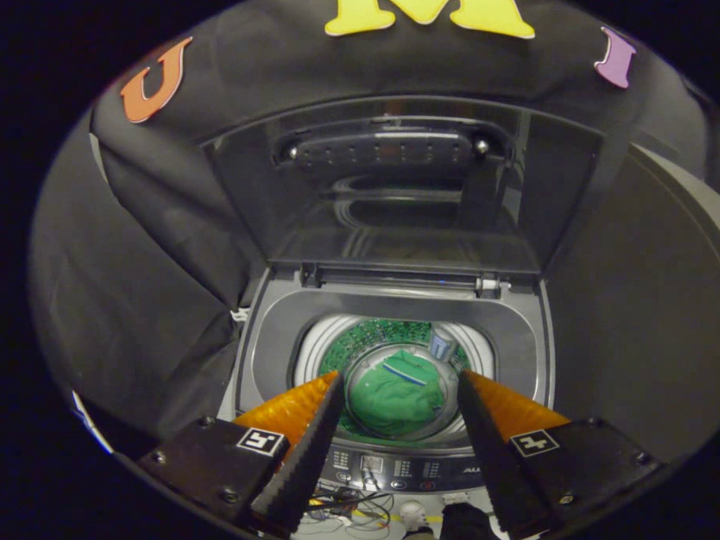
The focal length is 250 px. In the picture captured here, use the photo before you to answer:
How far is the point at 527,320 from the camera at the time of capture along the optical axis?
22.9cm

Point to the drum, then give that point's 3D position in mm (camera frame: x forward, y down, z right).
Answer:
[311, 354], at (325, 129, -69)

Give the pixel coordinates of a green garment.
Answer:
(396,400)

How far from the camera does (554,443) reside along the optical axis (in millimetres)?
44

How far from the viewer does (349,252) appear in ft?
0.900

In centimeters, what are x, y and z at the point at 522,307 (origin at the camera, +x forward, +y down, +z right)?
(23.8, 4.8, 17.9)

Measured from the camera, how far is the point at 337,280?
0.310m

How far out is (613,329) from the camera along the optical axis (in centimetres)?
14.6

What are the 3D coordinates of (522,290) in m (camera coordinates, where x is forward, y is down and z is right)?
(0.249, 0.027, 0.185)

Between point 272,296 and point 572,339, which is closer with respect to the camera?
point 572,339

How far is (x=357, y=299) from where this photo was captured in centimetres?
29.7

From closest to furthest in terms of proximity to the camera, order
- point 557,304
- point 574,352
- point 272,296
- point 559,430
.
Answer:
point 559,430 → point 574,352 → point 557,304 → point 272,296

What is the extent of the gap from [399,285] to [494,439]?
22.4 cm

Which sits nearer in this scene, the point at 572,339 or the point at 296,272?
the point at 572,339

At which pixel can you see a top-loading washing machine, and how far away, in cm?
(273,344), 30.5 cm

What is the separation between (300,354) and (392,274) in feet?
0.597

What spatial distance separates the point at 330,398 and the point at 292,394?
0.81 inches

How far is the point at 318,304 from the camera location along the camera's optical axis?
1.063 feet

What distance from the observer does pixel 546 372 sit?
18.9 cm

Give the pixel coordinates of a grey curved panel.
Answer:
[692, 320]
